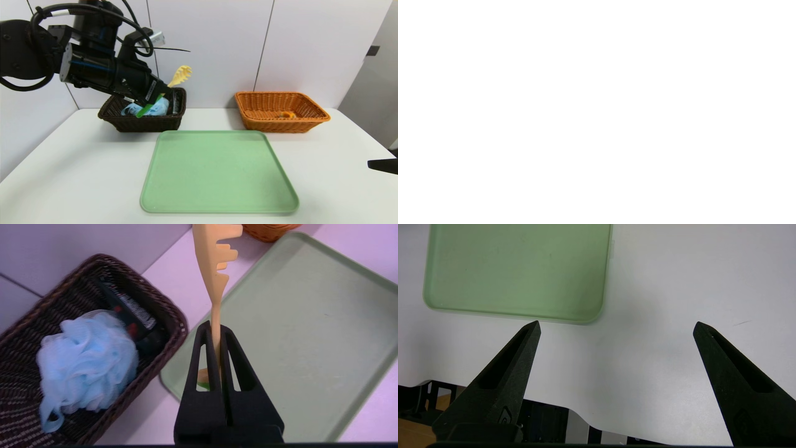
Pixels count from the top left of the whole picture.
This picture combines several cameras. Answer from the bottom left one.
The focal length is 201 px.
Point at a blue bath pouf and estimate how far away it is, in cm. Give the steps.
Pixel: (87, 361)
Edges: (60, 322), (98, 411)
Size in pixels = sqrt((98 - 60)^2 + (411 - 322)^2) = 97 px
Actual size: about 12.9 cm
Distance = focal length * actual size / size in pixels = 201 * 12.9 / 97 = 26.7 cm
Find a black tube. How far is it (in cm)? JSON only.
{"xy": [130, 314], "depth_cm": 28.7}
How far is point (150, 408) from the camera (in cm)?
33.2
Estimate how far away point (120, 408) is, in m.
0.24
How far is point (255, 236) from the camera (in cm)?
39.6
